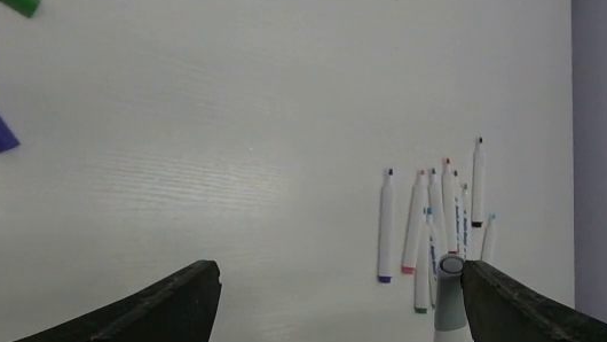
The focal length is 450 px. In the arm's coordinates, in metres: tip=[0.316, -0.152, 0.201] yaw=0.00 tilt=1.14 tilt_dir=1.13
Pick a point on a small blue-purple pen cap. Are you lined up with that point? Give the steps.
Small blue-purple pen cap: pixel (1, 140)
Spot straight below the gripper: (148, 261)
Offset right in the image ~ -0.079 m
Offset up in the image ~ 0.066 m
Image right, in the arm's axes = (cos(yaw), sin(yaw)) = (cos(0.00), sin(0.00)) = (1.000, 0.000)
Image up, in the arm's axes = (-sin(yaw), cos(yaw)) = (0.000, 1.000)
Move = offset right * image right + offset up * image up = -0.079 * (1.000, 0.000) + 0.066 * (0.000, 1.000) = (-0.079, 0.066) m
Target = tip + move = (0.316, -0.152) + (-0.079, 0.066) = (0.237, -0.086) m
Length of the move = sqrt((-0.079)**2 + 0.066**2) = 0.103 m
Lined up (within 0.02 m)? 0.103 >= 0.02, so no
